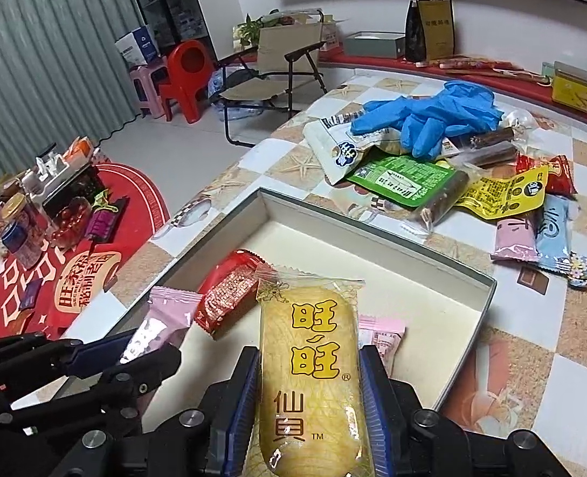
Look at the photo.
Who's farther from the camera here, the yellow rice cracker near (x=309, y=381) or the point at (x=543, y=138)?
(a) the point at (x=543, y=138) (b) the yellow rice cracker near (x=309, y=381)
a
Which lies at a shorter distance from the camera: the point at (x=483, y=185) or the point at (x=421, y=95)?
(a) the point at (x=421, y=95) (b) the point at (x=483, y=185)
b
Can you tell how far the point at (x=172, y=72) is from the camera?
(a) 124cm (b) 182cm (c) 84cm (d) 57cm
b
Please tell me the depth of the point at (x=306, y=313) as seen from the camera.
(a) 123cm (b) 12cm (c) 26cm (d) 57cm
b
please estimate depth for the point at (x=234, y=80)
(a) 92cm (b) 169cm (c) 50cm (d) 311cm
b
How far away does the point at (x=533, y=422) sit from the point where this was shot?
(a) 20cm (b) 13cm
b
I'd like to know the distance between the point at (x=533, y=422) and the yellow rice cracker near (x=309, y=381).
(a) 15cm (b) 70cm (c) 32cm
a
